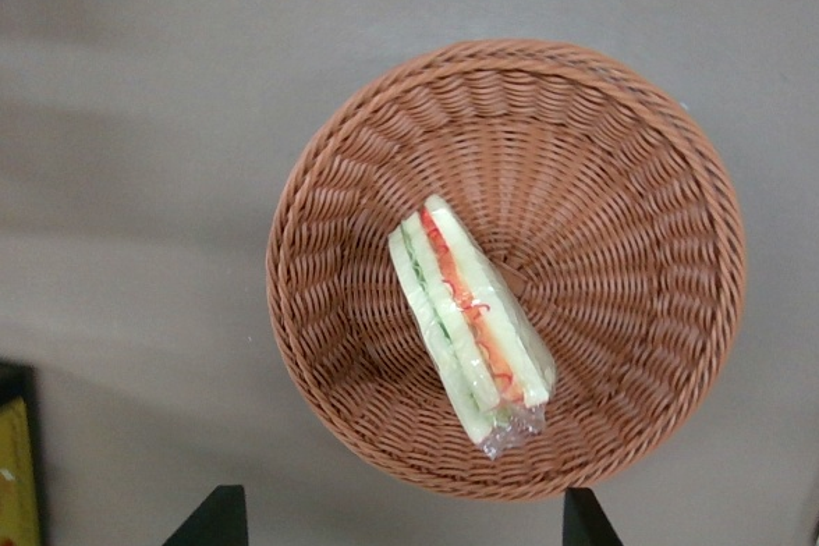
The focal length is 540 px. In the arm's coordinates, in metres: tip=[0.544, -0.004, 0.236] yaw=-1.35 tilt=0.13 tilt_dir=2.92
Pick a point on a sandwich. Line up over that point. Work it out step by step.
Sandwich: at (467, 315)
Spot straight below the gripper: (440, 343)
Error right in the image ≈ 0.015 m
Error up in the image ≈ 0.015 m
Image right, in the arm's axes = (cos(yaw), sin(yaw)) = (cos(-1.35), sin(-1.35)) = (0.219, -0.976)
Image up, in the arm's axes = (-sin(yaw), cos(yaw)) = (0.976, 0.219)
Move = error right × image right + error up × image up = 0.015 × (0.219, -0.976) + 0.015 × (0.976, 0.219) = (0.018, -0.011) m
Target = tip + move = (0.544, -0.004) + (0.018, -0.011) = (0.562, -0.015) m
Length of the move = √(0.018² + (-0.011)²) = 0.021 m
Already lined up (within 0.02 m)? 0.021 ≥ 0.02, so no
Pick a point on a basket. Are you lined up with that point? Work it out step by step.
Basket: at (640, 231)
Spot straight below the gripper: (440, 343)
Error right in the image ≈ 0.127 m
Error up in the image ≈ 0.051 m
Image right, in the arm's axes = (cos(yaw), sin(yaw)) = (cos(-1.35), sin(-1.35)) = (0.219, -0.976)
Image up, in the arm's axes = (-sin(yaw), cos(yaw)) = (0.976, 0.219)
Move = error right × image right + error up × image up = 0.127 × (0.219, -0.976) + 0.051 × (0.976, 0.219) = (0.078, -0.113) m
Target = tip + move = (0.544, -0.004) + (0.078, -0.113) = (0.622, -0.117) m
Length of the move = √(0.078² + (-0.113)²) = 0.137 m
Lined up (within 0.02 m)? 0.137 ≥ 0.02, so no
